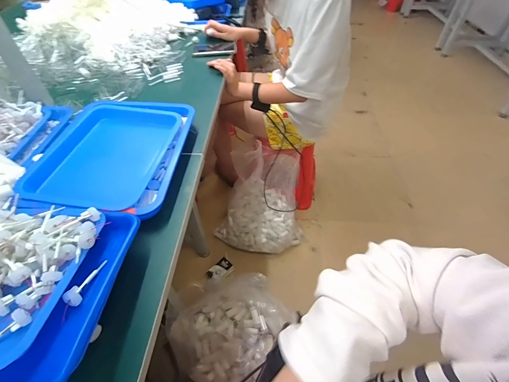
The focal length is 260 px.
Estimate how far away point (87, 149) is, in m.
0.527
